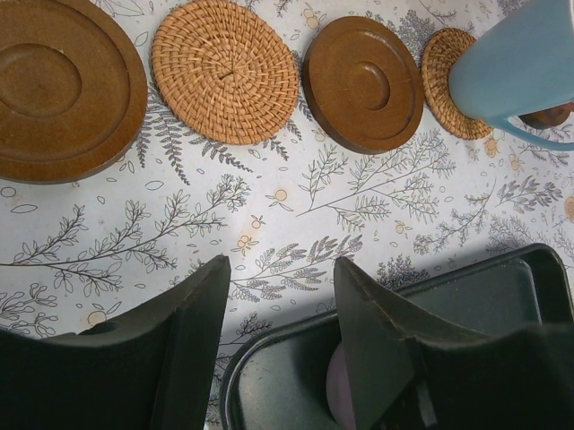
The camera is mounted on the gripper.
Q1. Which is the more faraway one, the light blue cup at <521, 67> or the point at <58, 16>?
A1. I'd go with the light blue cup at <521, 67>.

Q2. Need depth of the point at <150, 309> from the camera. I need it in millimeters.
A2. Estimated at 89mm.

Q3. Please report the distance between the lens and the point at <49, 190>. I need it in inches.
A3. 7.4in, roughly.

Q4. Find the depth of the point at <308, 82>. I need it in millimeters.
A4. About 252mm from the camera.

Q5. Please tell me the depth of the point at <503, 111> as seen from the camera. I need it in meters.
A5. Close to 0.285m.

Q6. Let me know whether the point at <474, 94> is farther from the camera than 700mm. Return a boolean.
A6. False

